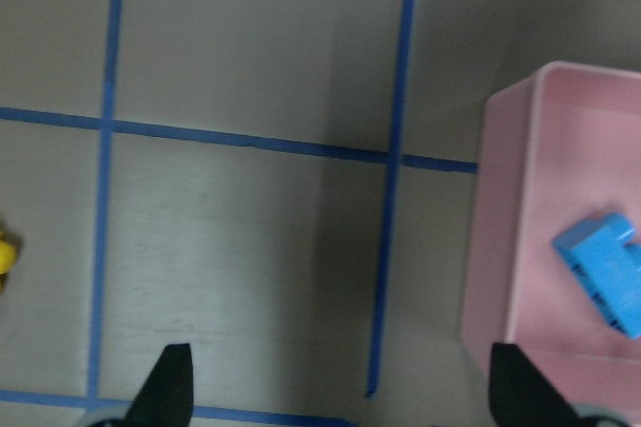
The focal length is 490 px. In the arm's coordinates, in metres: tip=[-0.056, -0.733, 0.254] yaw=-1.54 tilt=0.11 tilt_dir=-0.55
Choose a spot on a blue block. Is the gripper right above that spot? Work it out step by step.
Blue block: pixel (595, 248)
Going straight down, the gripper lands at: (305, 236)
Error right in the picture ≈ 0.231 m
Error up in the picture ≈ -0.010 m
Picture right, in the arm's axes = (cos(yaw), sin(yaw)) = (cos(-1.54), sin(-1.54)) = (0.031, -1.000)
Picture up, in the arm's axes = (-sin(yaw), cos(yaw)) = (1.000, 0.031)
Move = error right × picture right + error up × picture up = 0.231 × (0.031, -1.000) + (-0.010) × (1.000, 0.031) = (-0.003, -0.231) m
New position = tip + move = (-0.056, -0.733) + (-0.003, -0.231) = (-0.059, -0.964) m
Length of the move = √((-0.003)² + (-0.231)²) = 0.231 m
Lined up (within 0.02 m)? 0.231 ≥ 0.02, so no
